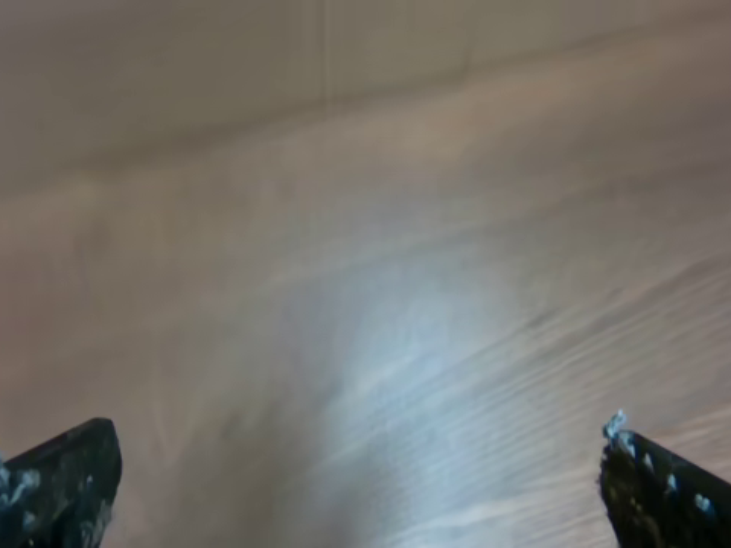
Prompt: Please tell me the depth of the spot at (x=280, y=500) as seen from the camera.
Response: 36.9 centimetres

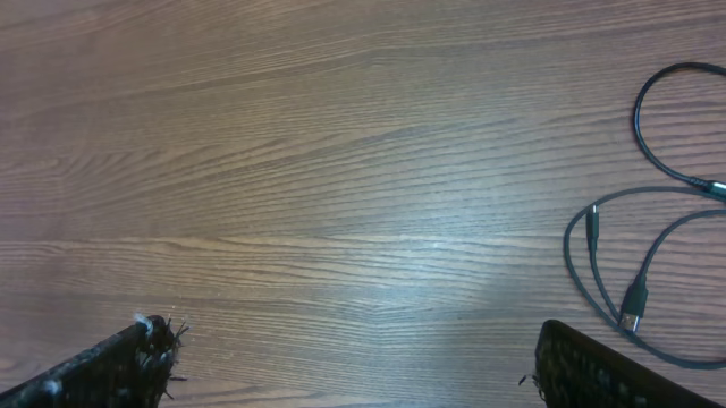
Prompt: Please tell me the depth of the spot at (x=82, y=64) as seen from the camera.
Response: 57.2 centimetres

